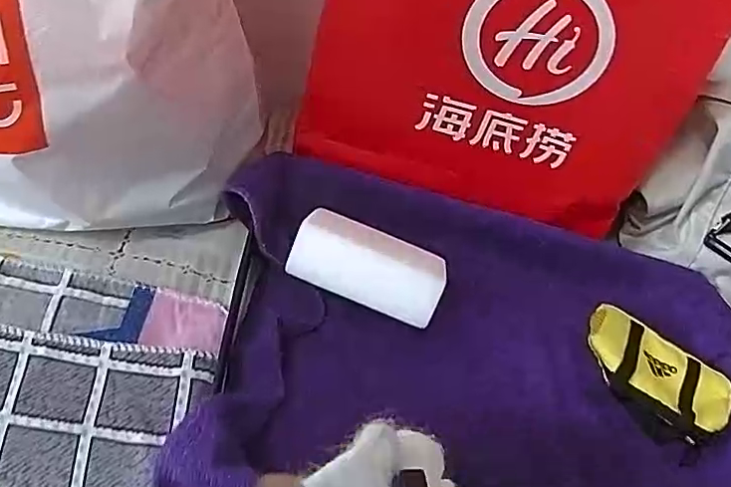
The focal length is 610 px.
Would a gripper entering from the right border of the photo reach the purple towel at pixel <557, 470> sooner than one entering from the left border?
yes
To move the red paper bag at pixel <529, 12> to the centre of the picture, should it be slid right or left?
left
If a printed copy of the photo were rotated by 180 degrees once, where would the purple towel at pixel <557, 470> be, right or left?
left
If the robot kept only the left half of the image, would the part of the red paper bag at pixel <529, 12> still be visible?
no
